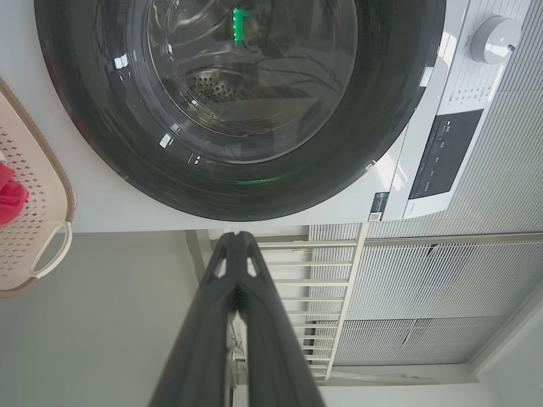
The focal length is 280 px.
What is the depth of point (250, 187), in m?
0.45
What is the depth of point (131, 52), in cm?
38.7
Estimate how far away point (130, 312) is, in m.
0.99
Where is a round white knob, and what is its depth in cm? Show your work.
Position in the image: (496, 38)
Opposite edges: (488, 63), (503, 17)
Size in pixels = sqrt((503 - 488)^2 + (63 - 17)^2) = 48 px
True size ≈ 5.6 cm
Distance from the camera = focal length * true size / size in pixels = 280 * 5.6 / 48 = 32.7 cm
